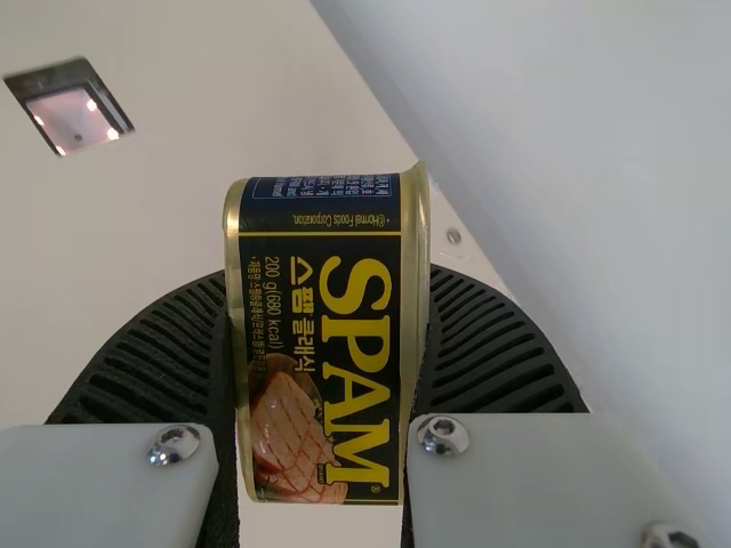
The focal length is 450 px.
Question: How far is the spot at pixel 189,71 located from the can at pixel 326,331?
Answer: Approx. 318 mm.

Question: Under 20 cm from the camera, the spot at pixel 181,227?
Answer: No.

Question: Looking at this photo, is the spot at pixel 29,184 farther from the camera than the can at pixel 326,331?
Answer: Yes.

